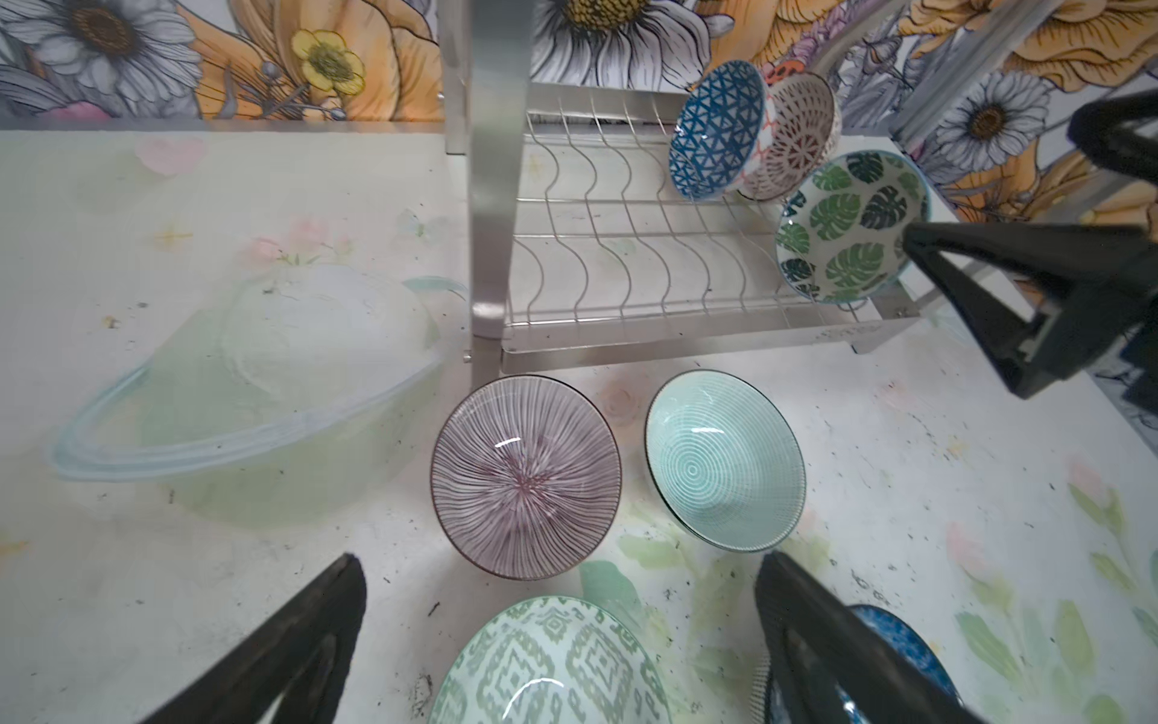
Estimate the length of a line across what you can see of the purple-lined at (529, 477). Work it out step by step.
Physical size: about 11.5 cm
Edges: (430, 489), (621, 466)
Size in pixels = sqrt((621 - 430)^2 + (489 - 466)^2) = 192 px
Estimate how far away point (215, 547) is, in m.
0.244
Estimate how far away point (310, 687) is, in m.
0.077
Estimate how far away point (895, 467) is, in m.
0.359
